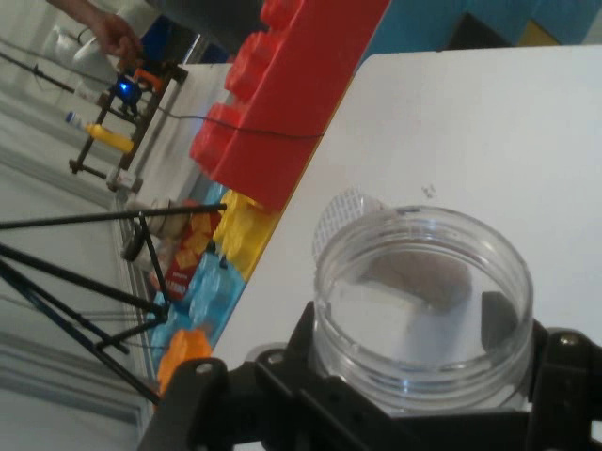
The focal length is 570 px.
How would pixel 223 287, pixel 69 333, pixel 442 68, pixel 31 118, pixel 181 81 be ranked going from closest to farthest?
pixel 442 68 → pixel 69 333 → pixel 223 287 → pixel 181 81 → pixel 31 118

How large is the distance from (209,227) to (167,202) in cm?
10.4

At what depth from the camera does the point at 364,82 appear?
2.529 feet

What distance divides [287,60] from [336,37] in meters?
0.101

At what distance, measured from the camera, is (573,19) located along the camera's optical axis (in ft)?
3.939

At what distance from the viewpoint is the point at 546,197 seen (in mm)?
423

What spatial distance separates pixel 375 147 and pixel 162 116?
168.3cm

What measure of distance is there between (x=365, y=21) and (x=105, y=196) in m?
1.989

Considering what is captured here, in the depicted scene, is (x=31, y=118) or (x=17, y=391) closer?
(x=17, y=391)

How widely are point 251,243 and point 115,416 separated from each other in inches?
16.83

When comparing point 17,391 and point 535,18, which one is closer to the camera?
point 17,391

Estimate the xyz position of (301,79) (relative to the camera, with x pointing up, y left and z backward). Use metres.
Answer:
(0.259, 0.005, -1.019)

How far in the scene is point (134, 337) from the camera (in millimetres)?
1345

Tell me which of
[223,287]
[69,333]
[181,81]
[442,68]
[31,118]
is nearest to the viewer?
[442,68]

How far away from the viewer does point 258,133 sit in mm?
1015

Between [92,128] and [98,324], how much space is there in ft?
3.108

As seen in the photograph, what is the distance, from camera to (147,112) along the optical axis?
2.178m

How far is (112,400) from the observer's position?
1100 millimetres

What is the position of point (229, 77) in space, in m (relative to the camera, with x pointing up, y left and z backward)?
(0.271, 0.137, -1.052)

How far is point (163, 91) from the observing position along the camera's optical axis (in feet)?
7.209

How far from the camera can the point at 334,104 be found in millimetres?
1051

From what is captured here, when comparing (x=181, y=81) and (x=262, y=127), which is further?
(x=181, y=81)

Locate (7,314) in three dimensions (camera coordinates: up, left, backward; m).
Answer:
(-0.182, 0.594, -1.154)
